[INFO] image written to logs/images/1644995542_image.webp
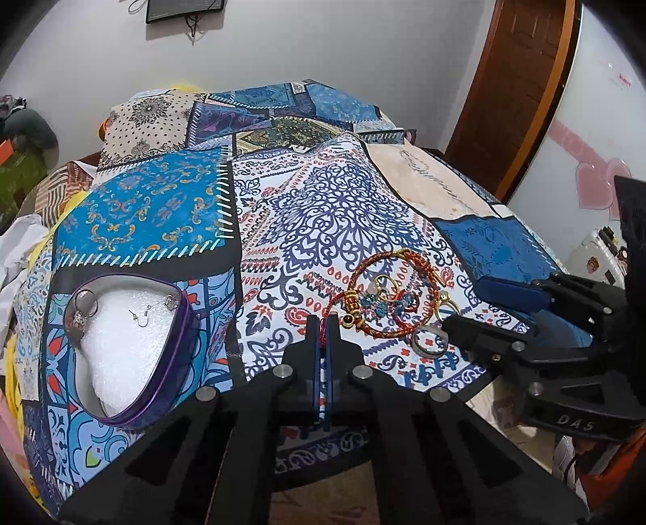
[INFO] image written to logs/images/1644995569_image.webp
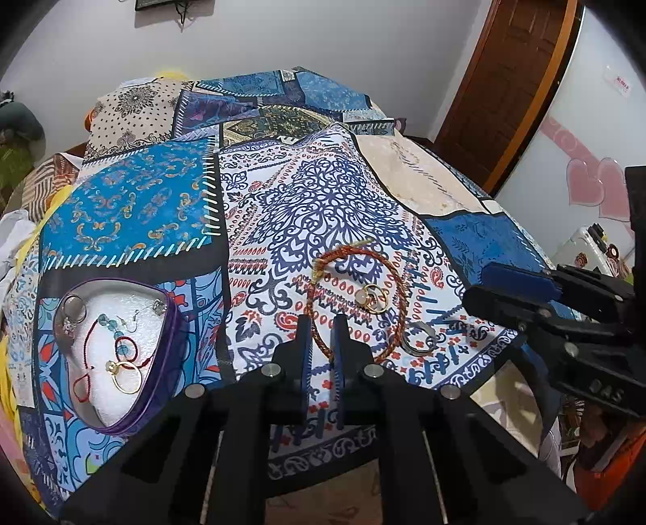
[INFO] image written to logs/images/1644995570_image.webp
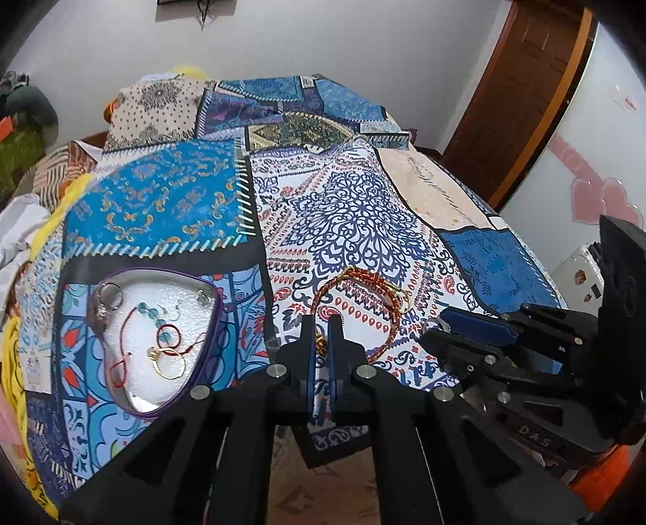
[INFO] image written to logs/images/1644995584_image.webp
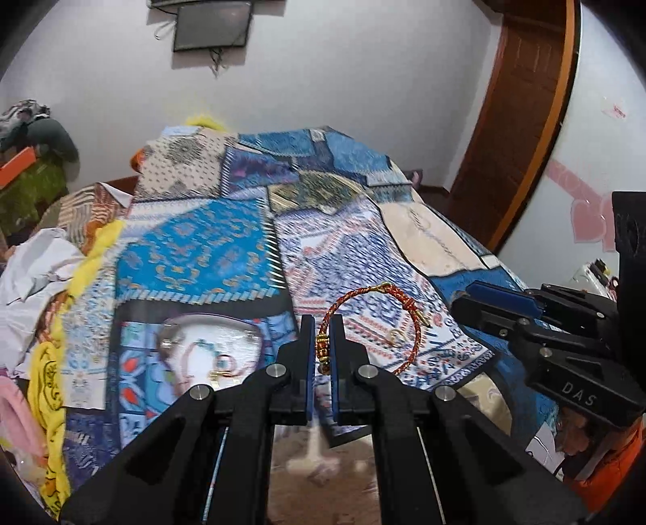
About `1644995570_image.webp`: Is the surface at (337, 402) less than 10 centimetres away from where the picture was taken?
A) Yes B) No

A

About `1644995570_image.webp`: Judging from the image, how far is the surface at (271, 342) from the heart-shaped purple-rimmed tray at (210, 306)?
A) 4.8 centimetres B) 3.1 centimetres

A

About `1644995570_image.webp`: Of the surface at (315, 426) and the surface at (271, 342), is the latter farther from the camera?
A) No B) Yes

B

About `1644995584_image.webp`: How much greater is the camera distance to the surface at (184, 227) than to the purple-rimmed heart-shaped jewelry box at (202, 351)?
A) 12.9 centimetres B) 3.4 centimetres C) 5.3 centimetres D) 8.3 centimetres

A

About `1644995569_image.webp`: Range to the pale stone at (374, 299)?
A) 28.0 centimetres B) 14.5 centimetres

B

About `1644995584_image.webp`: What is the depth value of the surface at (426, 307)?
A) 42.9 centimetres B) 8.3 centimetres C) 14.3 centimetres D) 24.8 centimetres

D

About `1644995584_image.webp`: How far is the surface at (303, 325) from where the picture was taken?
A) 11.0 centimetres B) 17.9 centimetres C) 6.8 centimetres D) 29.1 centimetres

A

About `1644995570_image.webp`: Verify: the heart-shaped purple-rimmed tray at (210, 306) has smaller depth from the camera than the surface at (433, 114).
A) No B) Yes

B

